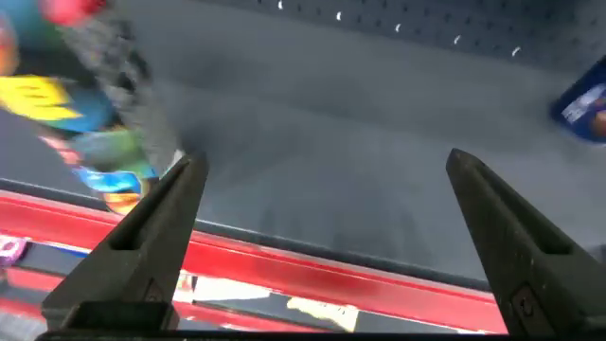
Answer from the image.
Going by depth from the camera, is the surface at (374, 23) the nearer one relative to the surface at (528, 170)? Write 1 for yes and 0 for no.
0
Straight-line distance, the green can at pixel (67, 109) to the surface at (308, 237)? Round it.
0.16 m
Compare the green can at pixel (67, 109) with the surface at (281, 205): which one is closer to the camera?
The green can at pixel (67, 109)
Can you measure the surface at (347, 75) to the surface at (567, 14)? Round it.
0.25 m
